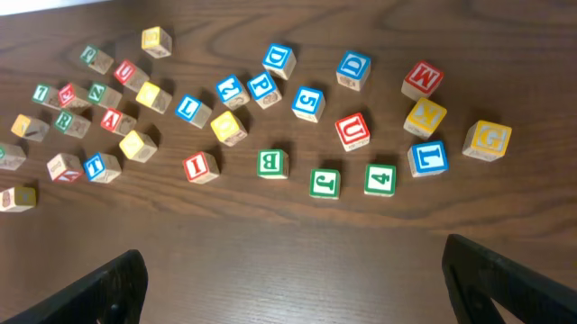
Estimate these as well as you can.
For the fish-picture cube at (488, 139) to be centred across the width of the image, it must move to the left.
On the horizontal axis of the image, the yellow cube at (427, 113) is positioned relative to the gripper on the right.
